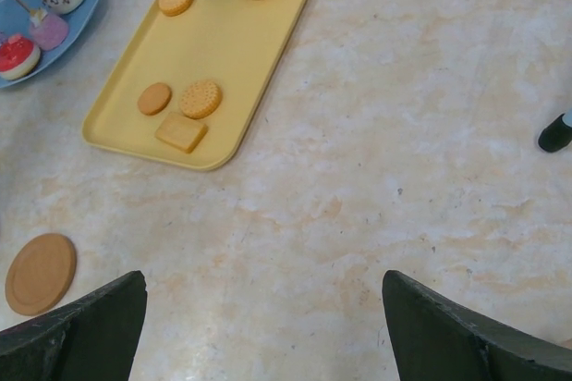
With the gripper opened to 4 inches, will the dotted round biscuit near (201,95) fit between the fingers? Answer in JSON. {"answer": true}
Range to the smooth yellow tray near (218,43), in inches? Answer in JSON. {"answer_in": 19}
